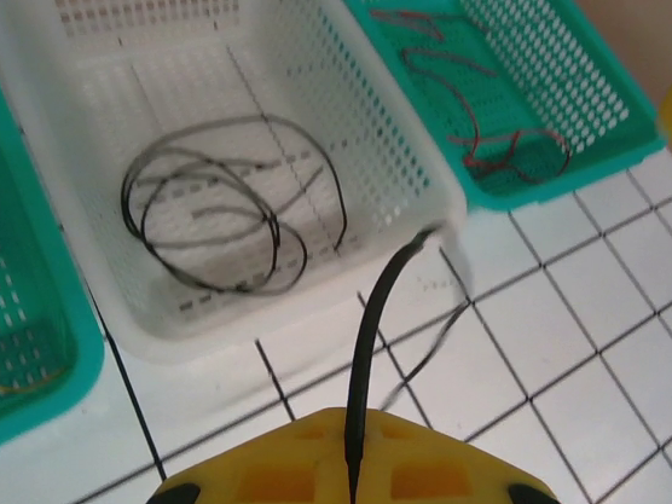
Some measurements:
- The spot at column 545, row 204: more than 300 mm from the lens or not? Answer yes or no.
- yes
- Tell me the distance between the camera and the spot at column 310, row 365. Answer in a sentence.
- The spot at column 310, row 365 sits about 390 mm away.
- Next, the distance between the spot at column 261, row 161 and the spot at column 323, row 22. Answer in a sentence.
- It's about 136 mm.
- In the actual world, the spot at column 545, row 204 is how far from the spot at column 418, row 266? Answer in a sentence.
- It's about 183 mm.
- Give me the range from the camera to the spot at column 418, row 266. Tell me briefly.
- About 454 mm.
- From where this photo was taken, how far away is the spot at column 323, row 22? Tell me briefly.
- Estimated at 429 mm.
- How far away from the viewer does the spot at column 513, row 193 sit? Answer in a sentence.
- I'd say 383 mm.
